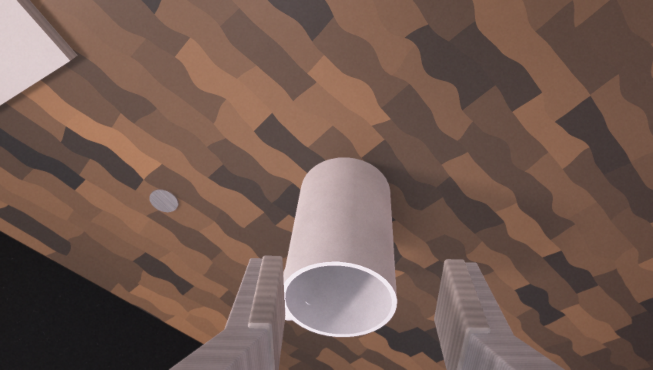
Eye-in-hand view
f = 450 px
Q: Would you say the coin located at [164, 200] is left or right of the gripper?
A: Left, I think.
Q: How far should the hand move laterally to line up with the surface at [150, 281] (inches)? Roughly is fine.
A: Maybe 8 inches left.
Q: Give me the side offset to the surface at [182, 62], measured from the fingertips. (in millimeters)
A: 113 millimeters left, more or less.
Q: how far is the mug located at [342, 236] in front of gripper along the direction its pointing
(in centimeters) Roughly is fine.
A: 12 centimeters ahead.
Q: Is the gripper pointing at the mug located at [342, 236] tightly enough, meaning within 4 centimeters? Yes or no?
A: No
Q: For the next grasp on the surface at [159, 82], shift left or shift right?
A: Left.
